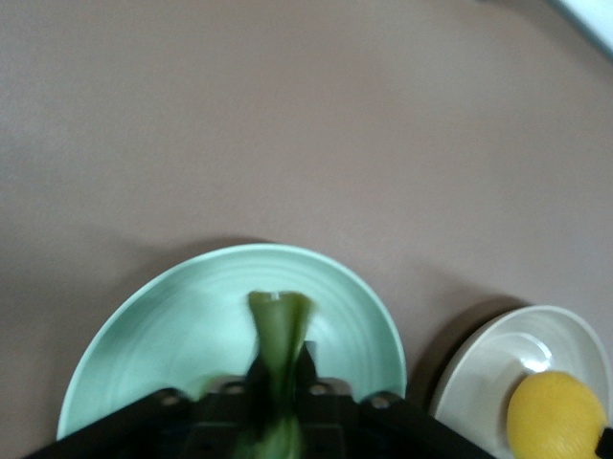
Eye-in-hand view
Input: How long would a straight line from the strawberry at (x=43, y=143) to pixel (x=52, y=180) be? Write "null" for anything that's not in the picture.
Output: null
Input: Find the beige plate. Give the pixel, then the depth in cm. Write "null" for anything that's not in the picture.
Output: (x=498, y=363), 28.9 cm
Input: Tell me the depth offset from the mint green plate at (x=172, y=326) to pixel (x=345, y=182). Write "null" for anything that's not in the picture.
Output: 4.3 cm
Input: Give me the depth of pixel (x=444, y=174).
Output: 28.0 cm
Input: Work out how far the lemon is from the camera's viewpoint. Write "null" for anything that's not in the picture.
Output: 25.5 cm
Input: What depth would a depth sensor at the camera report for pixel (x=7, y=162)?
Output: 18.4 cm
